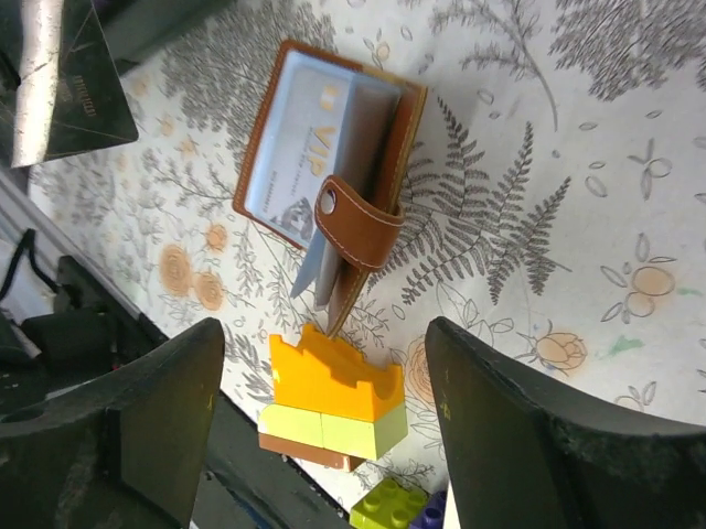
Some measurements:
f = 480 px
**What distance is the spot at (x=145, y=219) from the camera at, in m? Round it. Return JSON.**
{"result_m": 0.37}

**I'd like to know which is nearer the camera: the spot at (x=2, y=226) or the spot at (x=332, y=243). Return JSON.**
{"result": "spot at (x=332, y=243)"}

**Relative to the camera, is the spot at (x=460, y=486) farther off than the spot at (x=309, y=495)? Return JSON.**
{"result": false}

**How far apart, point to point, are the spot at (x=619, y=248) and the spot at (x=364, y=213), in m? Round it. Return JSON.**
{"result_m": 0.10}

**Tell me how far into the scene the spot at (x=619, y=248) sits, measured from the camera. (in m) Round it. Return JSON.**
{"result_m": 0.19}

